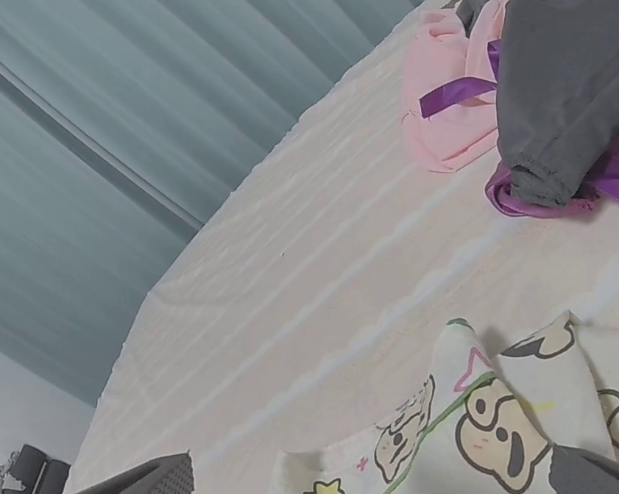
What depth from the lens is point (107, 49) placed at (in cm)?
129.5

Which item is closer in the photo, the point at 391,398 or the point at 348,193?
the point at 391,398

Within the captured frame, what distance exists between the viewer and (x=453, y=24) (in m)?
0.292

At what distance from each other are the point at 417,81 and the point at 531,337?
9.73 inches

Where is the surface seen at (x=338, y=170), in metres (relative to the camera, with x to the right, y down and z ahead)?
(0.038, -0.103, 0.507)

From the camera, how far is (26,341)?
1870 mm

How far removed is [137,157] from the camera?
58.70 inches

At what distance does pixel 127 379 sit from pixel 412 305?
0.801m

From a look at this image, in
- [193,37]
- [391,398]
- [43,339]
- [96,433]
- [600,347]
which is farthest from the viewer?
[43,339]

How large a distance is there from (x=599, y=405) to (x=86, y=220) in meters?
1.855

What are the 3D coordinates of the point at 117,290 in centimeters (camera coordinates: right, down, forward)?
(-92.7, 19.7, 175.1)

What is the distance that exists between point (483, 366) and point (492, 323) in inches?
1.75

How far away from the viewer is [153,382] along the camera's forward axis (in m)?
0.598

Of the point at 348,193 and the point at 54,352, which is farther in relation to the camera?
the point at 54,352

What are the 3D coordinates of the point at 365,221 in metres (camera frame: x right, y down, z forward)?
(0.050, -0.023, 0.341)

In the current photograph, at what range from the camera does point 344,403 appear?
0.211 m

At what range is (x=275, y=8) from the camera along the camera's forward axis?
125.3 centimetres

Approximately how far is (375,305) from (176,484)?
18.7 centimetres

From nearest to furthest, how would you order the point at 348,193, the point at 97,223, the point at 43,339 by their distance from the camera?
1. the point at 348,193
2. the point at 97,223
3. the point at 43,339

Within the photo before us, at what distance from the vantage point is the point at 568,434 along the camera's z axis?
0.312ft

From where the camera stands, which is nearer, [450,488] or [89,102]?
[450,488]

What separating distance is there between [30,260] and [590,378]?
211.1cm

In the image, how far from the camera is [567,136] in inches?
5.38
